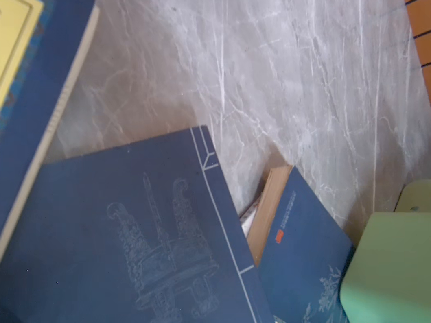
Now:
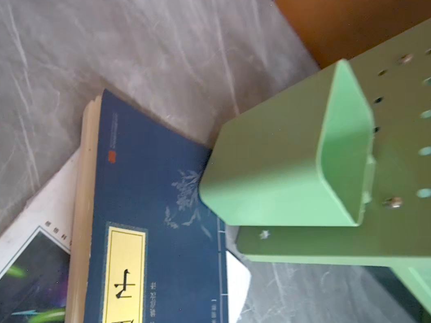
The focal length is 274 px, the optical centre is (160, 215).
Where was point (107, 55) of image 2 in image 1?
[288, 108]
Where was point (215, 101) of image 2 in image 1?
[360, 174]
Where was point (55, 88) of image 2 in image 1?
[242, 138]
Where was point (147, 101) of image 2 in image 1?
[309, 164]
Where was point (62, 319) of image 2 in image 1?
out of view
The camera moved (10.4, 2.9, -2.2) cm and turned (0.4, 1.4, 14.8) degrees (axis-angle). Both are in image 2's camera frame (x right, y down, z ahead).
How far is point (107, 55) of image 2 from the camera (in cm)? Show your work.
In image 1: (288, 108)
Lens distortion: small, but non-square pixels can throw off triangulation
Depth ~ 21.1 cm
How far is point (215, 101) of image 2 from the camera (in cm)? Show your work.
In image 1: (360, 174)
Lens distortion: small, but non-square pixels can throw off triangulation
Depth ~ 27.1 cm
